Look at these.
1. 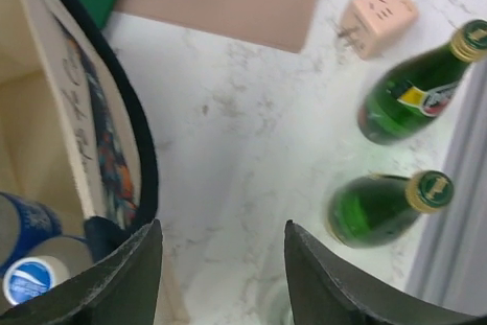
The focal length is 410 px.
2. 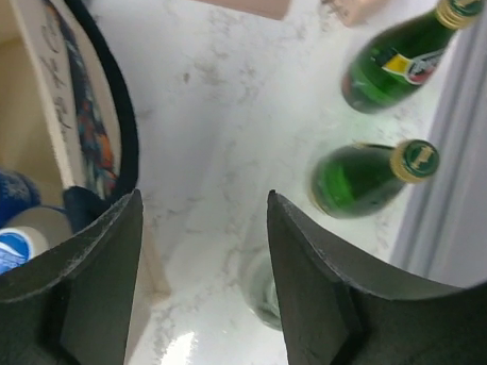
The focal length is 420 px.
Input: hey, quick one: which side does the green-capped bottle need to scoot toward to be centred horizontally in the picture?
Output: left
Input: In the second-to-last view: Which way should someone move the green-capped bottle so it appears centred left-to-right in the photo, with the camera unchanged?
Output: left
